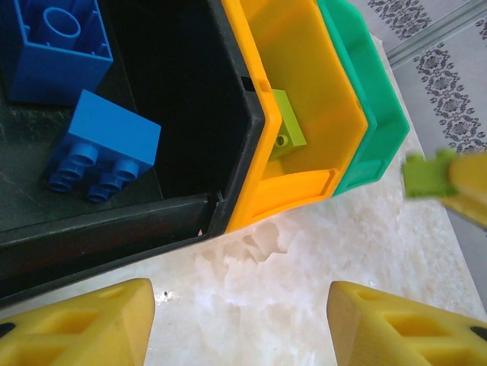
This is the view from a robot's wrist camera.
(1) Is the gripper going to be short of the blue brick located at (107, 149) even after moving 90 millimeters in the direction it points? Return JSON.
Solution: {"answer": false}
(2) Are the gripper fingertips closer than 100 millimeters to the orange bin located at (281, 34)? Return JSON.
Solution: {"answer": false}
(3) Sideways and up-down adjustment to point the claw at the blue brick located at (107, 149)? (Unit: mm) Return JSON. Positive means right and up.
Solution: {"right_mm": -49, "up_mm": 36}
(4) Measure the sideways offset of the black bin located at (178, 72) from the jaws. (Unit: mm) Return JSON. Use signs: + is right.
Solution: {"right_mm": -31}
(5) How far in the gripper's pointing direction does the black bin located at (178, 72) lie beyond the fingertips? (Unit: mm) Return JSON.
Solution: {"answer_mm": 88}
